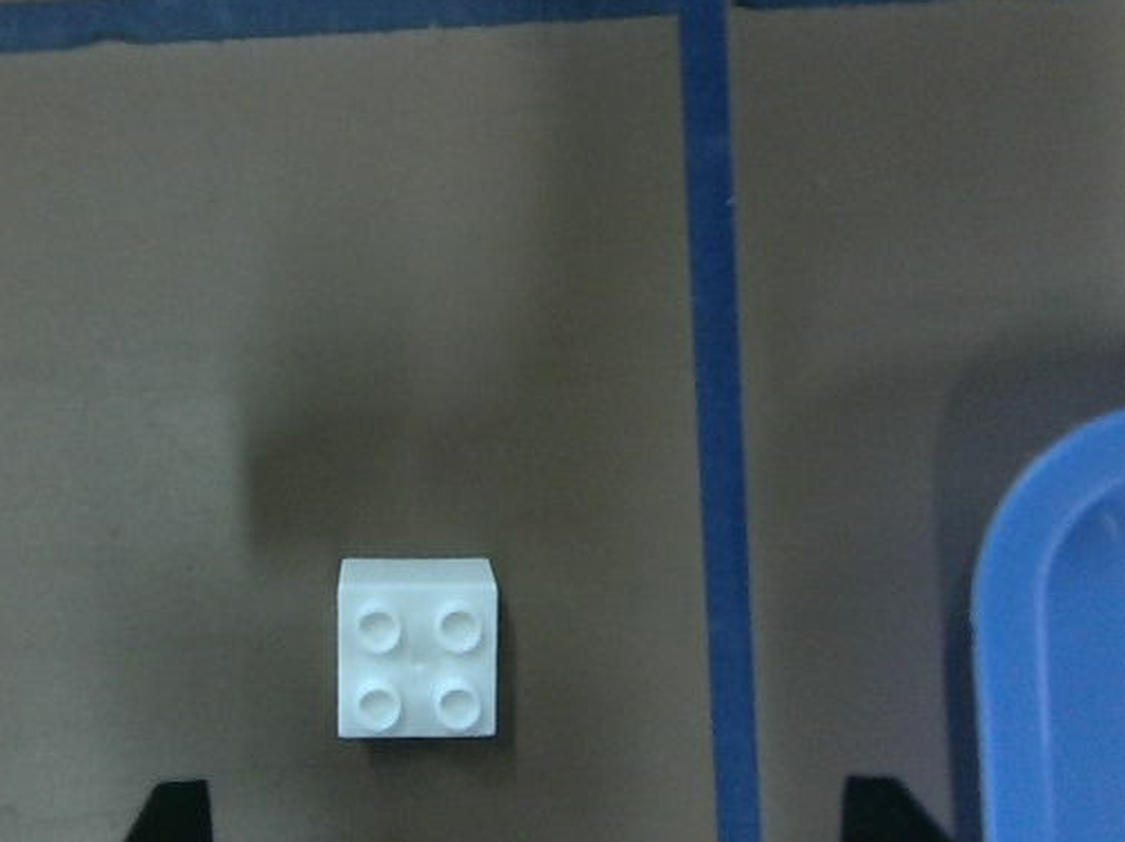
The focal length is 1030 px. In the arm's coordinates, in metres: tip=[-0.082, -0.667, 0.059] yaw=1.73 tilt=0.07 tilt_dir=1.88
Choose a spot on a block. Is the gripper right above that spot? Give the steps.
Block: at (417, 618)
Spot straight below the gripper: (499, 680)
Gap right in the image ≈ -0.016 m
Gap up in the image ≈ 0.014 m
Image right, in the arm's axes = (cos(yaw), sin(yaw)) = (cos(1.73), sin(1.73)) = (-0.159, 0.987)
Image up, in the arm's axes = (-sin(yaw), cos(yaw)) = (-0.987, -0.159)
Move = gap right × image right + gap up × image up = -0.016 × (-0.159, 0.987) + 0.014 × (-0.987, -0.159) = (-0.011, -0.018) m
Target = tip + move = (-0.082, -0.667) + (-0.011, -0.018) = (-0.093, -0.685) m
Distance to move = √((-0.011)² + (-0.018)²) = 0.021 m
Lined up (within 0.02 m)? 0.021 ≥ 0.02, so no
